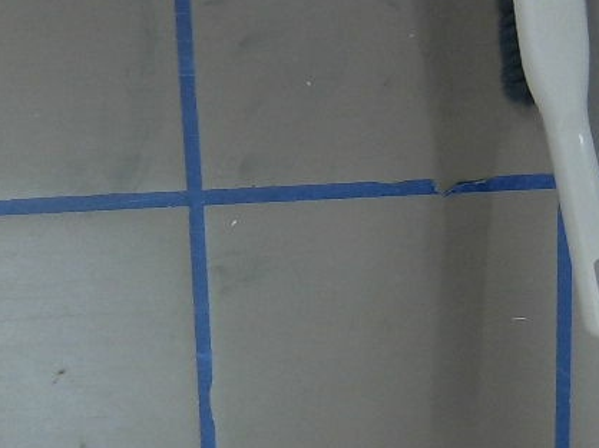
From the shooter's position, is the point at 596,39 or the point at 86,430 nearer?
the point at 596,39

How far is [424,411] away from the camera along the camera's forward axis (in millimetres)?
440

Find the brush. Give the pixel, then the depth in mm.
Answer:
(552,63), 363 mm

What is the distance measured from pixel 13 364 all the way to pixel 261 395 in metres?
0.16

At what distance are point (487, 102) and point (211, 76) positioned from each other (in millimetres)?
175

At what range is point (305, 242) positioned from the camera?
42.8cm

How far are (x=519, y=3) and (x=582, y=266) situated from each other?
0.15m

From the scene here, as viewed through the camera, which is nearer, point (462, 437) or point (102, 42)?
point (102, 42)

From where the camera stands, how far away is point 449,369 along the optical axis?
0.44 meters

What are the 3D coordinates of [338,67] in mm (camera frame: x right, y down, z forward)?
(25, -98, 416)

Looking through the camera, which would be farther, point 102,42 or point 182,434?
point 182,434

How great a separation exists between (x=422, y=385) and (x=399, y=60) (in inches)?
8.37

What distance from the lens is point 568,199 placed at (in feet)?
1.16

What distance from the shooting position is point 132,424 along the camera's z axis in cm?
44.1

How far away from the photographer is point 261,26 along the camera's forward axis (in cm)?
41.4

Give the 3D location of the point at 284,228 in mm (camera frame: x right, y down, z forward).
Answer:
(-10, 3, 427)

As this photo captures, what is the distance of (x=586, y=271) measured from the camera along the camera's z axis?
0.34 m

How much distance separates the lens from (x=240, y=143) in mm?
421
